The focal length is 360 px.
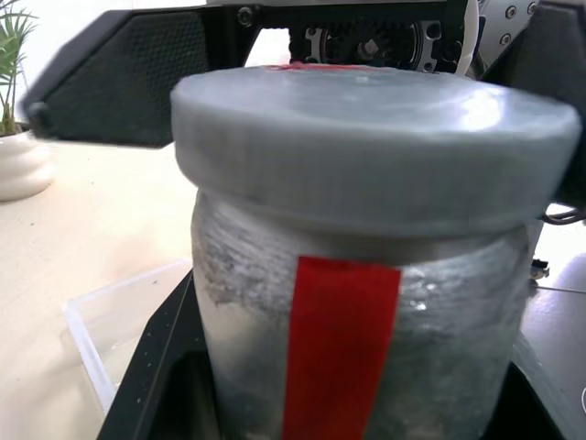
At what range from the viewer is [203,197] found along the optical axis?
0.208 feet

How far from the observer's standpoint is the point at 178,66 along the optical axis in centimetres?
8.5

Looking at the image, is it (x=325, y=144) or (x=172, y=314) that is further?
(x=172, y=314)

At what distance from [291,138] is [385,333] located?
0.03 m

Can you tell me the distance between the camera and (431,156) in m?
0.05

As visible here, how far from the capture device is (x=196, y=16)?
0.283ft

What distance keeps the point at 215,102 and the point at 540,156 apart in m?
0.05

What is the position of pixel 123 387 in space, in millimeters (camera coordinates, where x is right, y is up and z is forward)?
(-27, -26, 57)

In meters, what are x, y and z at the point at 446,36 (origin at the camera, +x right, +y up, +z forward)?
(0.043, 0.053, 0.102)

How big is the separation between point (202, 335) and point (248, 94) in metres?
0.04

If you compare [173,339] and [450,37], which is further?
[450,37]

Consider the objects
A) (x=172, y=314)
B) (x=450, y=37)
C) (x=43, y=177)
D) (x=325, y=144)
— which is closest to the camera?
(x=325, y=144)

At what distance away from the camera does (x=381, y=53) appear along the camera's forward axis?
0.352 feet

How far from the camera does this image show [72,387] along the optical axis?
10.32 inches

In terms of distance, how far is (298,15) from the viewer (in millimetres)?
103

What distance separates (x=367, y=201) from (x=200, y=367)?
4.0cm

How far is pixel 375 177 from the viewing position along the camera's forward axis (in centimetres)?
4.9
